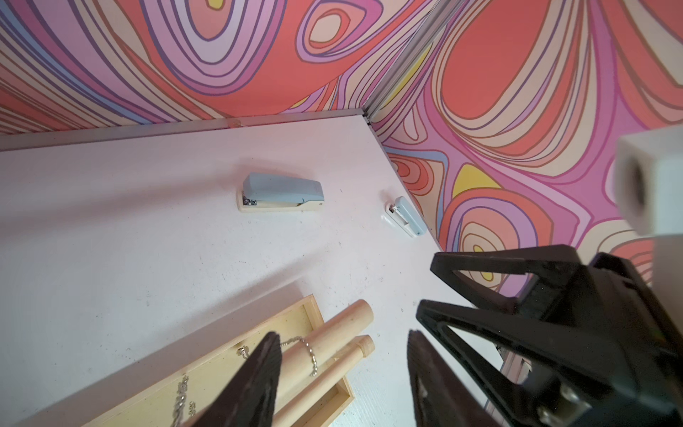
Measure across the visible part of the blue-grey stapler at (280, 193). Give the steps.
Physical size: about 6.5 cm
Opposite edges: (280, 175), (280, 211)
Size in pixels = 211 - 175 = 36 px
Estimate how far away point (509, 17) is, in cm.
45.7
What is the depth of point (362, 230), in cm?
52.1
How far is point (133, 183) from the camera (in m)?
0.341
